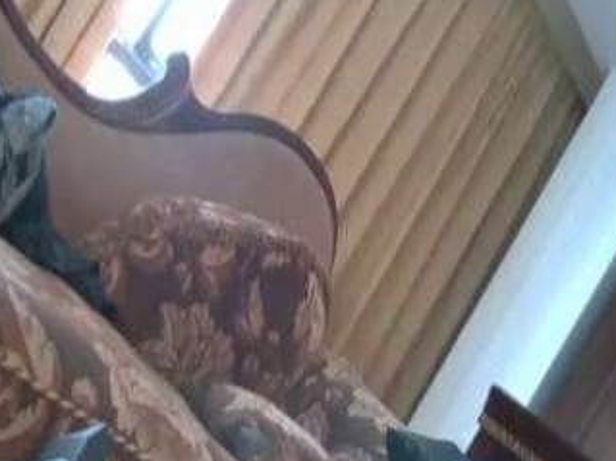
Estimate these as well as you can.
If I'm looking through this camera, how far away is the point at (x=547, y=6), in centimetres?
326.9cm
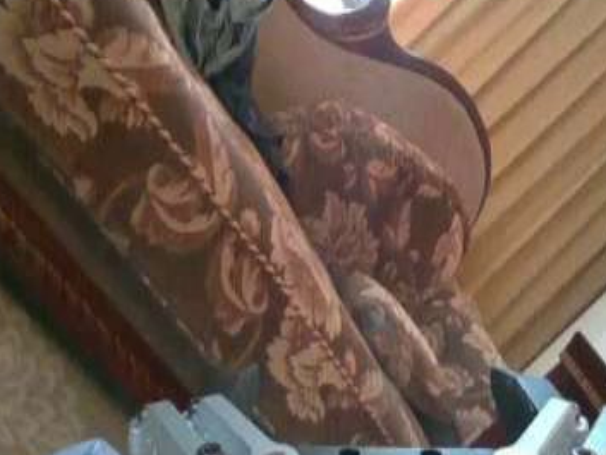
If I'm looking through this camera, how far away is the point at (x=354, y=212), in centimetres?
172.7cm
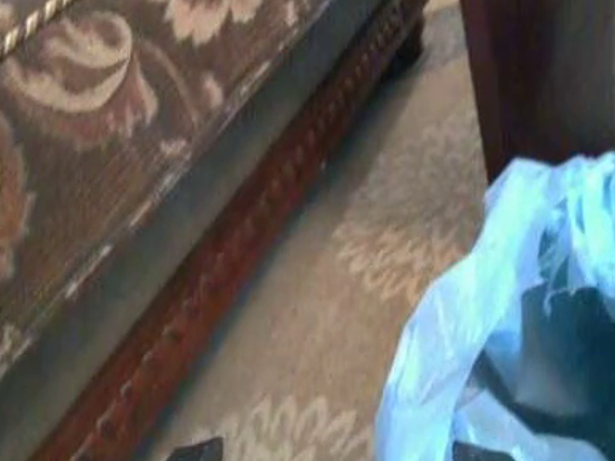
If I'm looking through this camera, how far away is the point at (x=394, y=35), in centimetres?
118.1cm
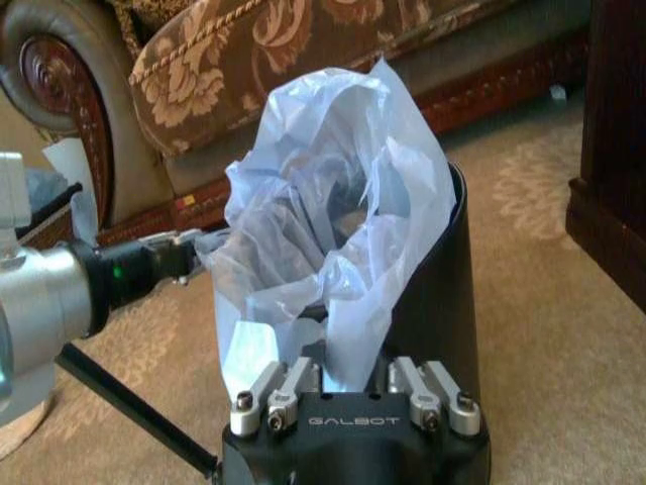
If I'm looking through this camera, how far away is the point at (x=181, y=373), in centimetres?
68.0cm
